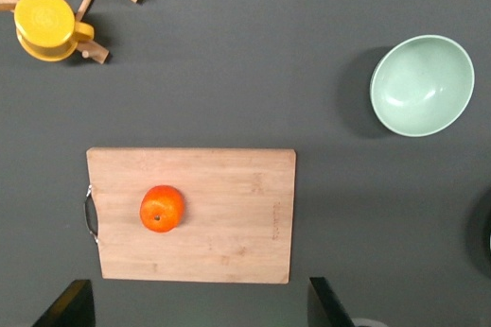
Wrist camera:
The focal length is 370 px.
<question>Scanning upward from the bottom edge of the image, which of the yellow cup or the orange near <162, 206> do you hit last?</question>
<answer>The yellow cup.</answer>
<question>If the image is read out row by row starting from the top, is the yellow cup reached before the orange near <162, 206>?</question>
<answer>Yes.</answer>
<question>If the arm is centered on the yellow cup and needs to be centered on the orange near <162, 206>, does it move right or left in the camera view?</question>
<answer>Right.</answer>
<question>To shift a zoomed-in viewing window from the orange near <162, 206> over to the yellow cup, would the window move left or right?</question>
<answer>Left.</answer>
